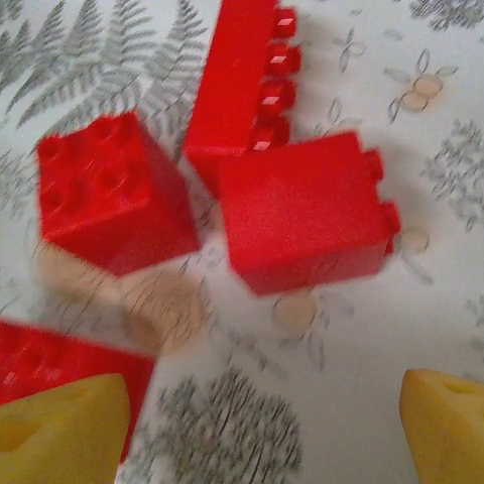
Is the square brick at [111, 193] left or right of the gripper, and by how much? Answer in a sentence.
Answer: The side offset from the fingertips to the square brick at [111, 193] works out to 0.039 m to the left.
With 0.04 m more along my pointing direction, would I still be short of the square brick at [111, 193]?
Answer: No
Looking at this frame, how far are the fingertips from the long brick at [238, 91]? Answer in a sentence.
Answer: The gap from the gripper tips to the long brick at [238, 91] is around 0.082 m.
quick one: wrist camera frame, up or down for the fingers to point at the square brick at [111, 193]
Answer in a sentence.
Answer: To point straight at the square brick at [111, 193], the robot's hand shifts in its camera picture up.
